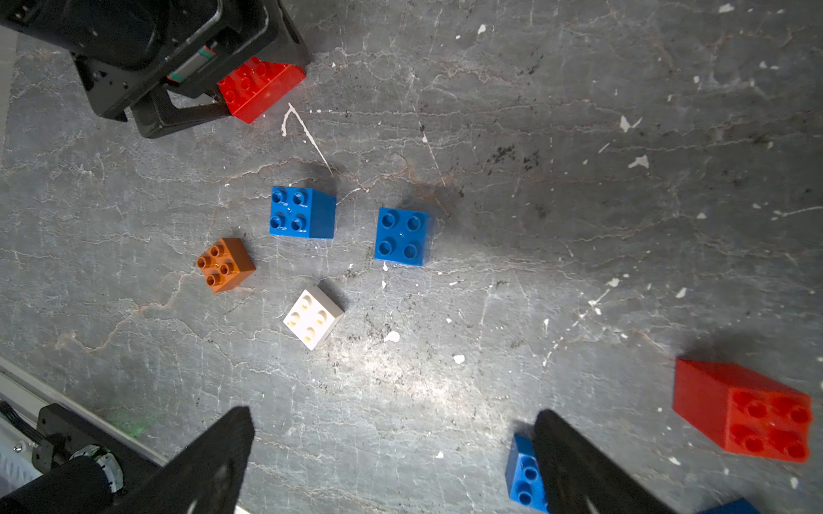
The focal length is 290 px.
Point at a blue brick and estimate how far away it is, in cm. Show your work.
Position in the image: (302, 213)
Edges: (270, 210), (335, 215)
Apparent size = √((335 − 270)² + (215 − 210)²) = 65 px
Physical size ≈ 4.5 cm
Distance = focal length × physical size / apparent size = 290 × 4.5 / 65 = 20.1 cm
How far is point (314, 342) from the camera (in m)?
0.218
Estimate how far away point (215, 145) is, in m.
0.250
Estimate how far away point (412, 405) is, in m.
0.222
